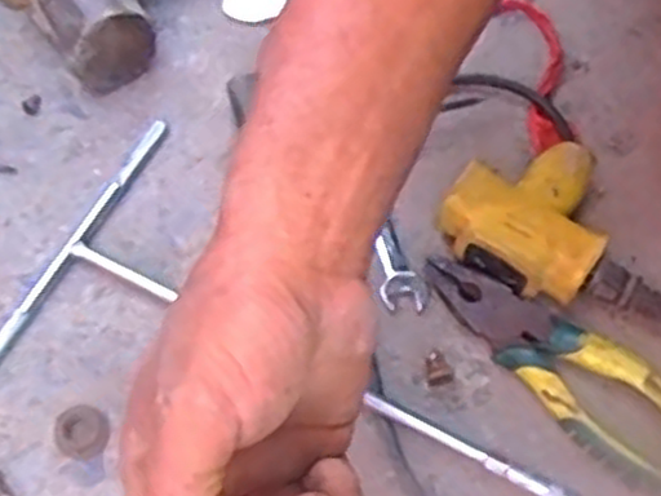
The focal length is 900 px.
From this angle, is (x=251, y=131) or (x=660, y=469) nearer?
(x=251, y=131)

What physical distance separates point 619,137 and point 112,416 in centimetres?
32.5

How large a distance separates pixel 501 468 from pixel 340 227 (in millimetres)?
177

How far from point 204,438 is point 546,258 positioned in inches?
9.84

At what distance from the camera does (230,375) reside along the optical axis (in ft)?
0.896

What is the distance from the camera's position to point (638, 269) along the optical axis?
0.501 metres

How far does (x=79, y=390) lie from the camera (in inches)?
18.04

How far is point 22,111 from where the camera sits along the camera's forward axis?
20.99 inches

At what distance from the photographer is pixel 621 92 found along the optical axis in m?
0.550

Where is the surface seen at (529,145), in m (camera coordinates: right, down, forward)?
(0.115, -0.059, 0.523)

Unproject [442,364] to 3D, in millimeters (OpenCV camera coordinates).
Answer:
(58, 61, 467)

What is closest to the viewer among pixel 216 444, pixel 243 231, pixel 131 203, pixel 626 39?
pixel 216 444

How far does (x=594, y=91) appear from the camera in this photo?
548 millimetres

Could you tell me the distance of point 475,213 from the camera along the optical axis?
46.9cm

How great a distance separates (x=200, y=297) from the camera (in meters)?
0.292

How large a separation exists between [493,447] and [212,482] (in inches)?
8.07

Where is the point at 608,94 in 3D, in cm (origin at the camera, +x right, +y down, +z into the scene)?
(16.9, -9.3, 54.8)

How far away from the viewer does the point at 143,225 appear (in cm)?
50.1

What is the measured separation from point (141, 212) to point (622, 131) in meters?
0.283

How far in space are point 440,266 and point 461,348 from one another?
4.4 centimetres

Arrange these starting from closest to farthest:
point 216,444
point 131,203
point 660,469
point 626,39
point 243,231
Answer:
point 216,444
point 243,231
point 660,469
point 131,203
point 626,39

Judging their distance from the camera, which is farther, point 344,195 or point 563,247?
point 563,247

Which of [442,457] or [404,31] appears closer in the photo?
[404,31]
